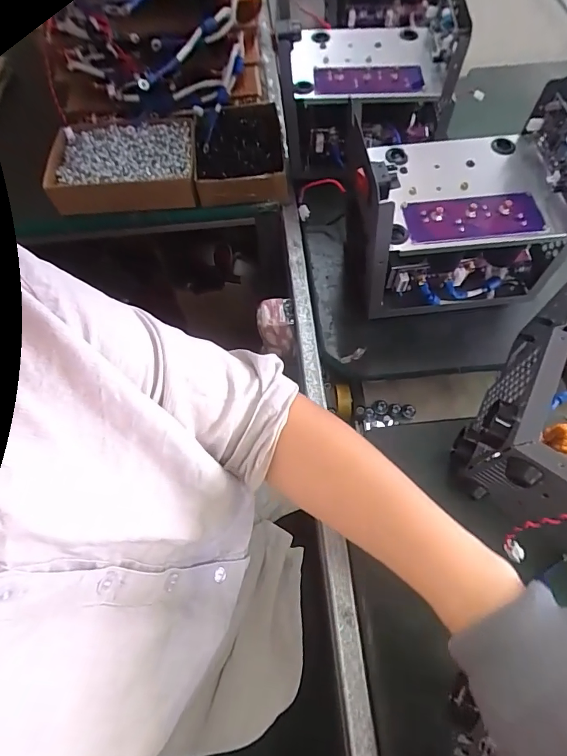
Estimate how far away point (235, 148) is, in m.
0.632
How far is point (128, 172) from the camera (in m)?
0.627
